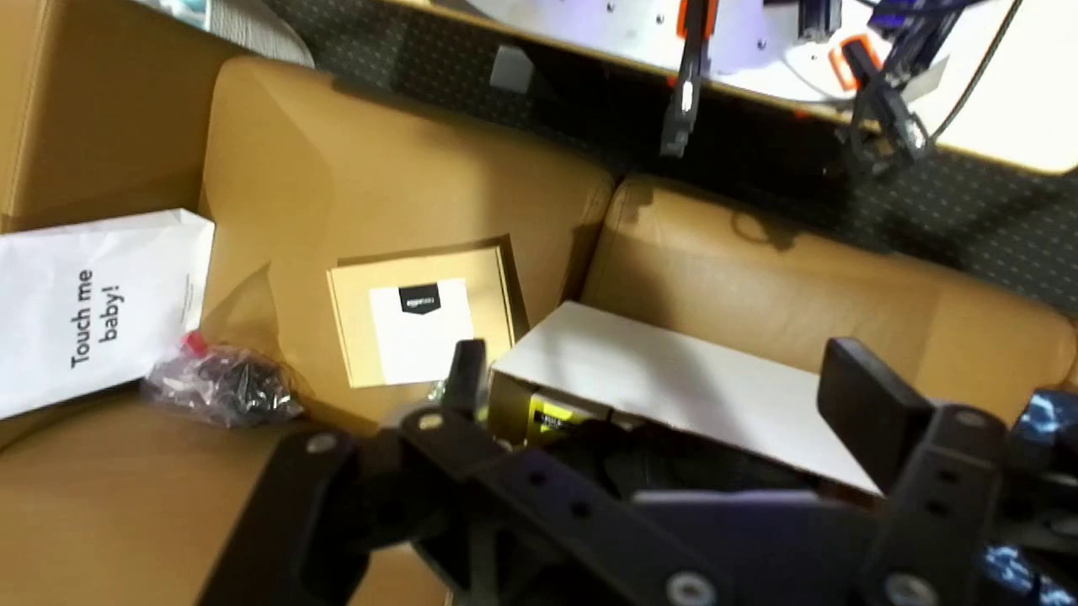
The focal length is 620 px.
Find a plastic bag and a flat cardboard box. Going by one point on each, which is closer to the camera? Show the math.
Plastic bag: pixel (226, 386), depth ≈ 87.0 cm
Flat cardboard box: pixel (488, 295), depth ≈ 78.7 cm
Compare the depths: 78.7 < 87.0
Closer to the camera: flat cardboard box
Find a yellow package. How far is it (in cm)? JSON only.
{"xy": [552, 416], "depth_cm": 76.5}
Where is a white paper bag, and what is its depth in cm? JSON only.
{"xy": [100, 303], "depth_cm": 78.3}
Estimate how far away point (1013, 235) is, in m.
1.130
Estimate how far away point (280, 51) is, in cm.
116.8
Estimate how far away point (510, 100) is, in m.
1.227
